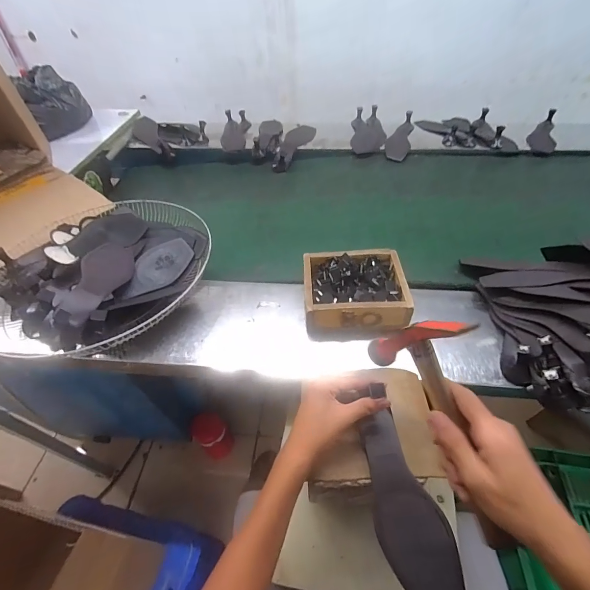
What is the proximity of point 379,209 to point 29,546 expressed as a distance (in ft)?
3.542

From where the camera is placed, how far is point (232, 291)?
669 millimetres

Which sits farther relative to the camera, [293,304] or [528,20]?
[528,20]

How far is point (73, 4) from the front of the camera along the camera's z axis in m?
1.662

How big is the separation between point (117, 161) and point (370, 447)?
115.9cm

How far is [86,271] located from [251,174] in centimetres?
63.1

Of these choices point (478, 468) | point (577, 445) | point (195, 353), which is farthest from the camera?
point (577, 445)

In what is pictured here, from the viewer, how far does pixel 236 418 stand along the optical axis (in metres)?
1.239

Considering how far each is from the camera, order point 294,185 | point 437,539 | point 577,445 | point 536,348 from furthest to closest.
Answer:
point 577,445 > point 294,185 > point 536,348 > point 437,539

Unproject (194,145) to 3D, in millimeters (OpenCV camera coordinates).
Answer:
(-335, -499, 1097)

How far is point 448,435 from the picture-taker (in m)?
0.300

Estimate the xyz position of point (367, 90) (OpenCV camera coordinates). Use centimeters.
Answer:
(39.0, -110.5, 176.9)

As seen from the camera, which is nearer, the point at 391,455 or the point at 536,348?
the point at 391,455

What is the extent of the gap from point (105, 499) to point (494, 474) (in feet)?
4.168

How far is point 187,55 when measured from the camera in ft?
5.799

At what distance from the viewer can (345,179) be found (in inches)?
38.02

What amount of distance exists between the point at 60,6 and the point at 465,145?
6.830 feet

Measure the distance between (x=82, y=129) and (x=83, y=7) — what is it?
3.427 feet

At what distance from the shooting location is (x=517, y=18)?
1.562m

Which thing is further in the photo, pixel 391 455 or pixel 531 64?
pixel 531 64

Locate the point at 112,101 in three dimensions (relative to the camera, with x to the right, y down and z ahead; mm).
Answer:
(-1050, -1112, 1885)

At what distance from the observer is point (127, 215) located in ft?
2.212

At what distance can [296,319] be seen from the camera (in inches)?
24.18
